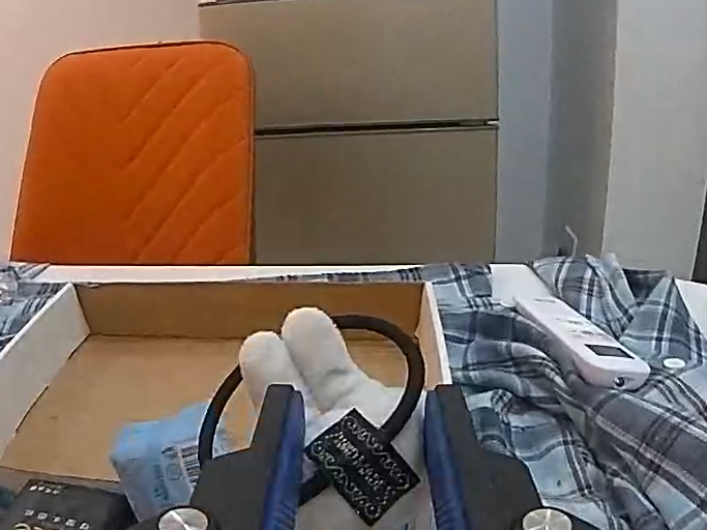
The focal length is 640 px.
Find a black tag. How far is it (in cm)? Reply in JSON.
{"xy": [360, 463], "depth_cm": 11.7}
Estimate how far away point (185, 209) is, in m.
0.69
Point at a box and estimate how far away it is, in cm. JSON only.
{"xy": [124, 351], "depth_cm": 39.0}
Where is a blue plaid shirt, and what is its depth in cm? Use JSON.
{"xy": [676, 463], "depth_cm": 24.6}
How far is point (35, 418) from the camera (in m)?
0.32
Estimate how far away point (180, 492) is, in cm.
19.9
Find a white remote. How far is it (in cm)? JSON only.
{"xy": [584, 351], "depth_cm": 32.6}
